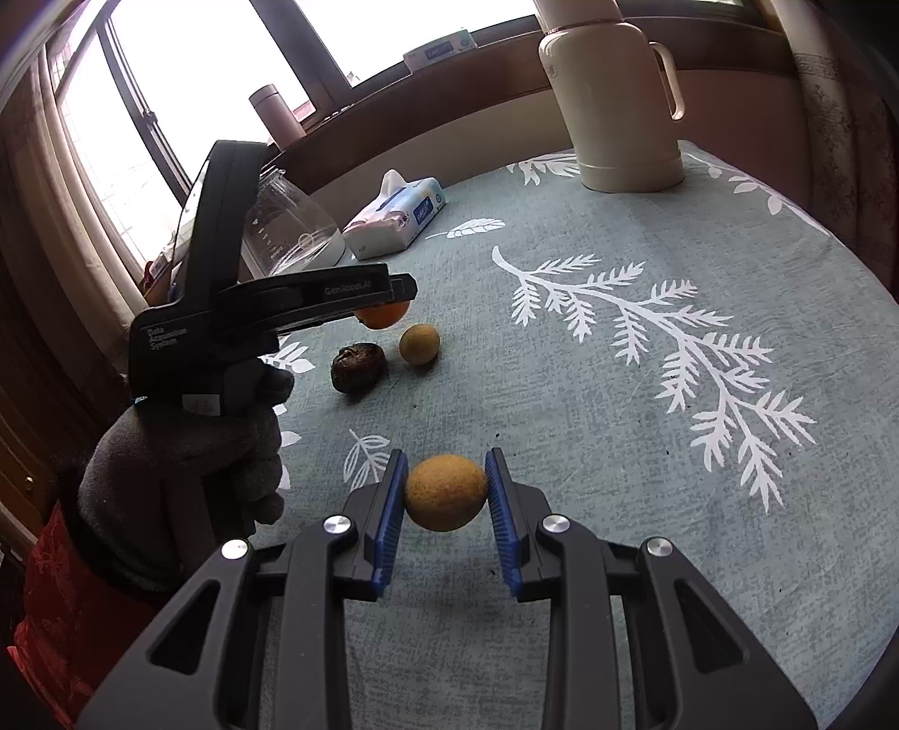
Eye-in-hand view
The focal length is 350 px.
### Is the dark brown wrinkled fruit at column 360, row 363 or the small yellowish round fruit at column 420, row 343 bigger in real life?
the dark brown wrinkled fruit

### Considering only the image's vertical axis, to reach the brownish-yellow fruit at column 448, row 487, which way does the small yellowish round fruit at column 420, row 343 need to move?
down

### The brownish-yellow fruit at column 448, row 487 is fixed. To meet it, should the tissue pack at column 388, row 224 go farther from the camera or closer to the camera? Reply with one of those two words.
closer

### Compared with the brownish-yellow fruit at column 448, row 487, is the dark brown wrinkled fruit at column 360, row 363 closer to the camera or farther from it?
farther

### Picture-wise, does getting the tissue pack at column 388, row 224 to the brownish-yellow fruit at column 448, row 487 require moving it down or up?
down

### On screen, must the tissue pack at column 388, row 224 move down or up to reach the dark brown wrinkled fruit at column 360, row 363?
down

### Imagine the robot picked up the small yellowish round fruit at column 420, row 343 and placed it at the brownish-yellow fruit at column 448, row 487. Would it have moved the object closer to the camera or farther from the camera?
closer

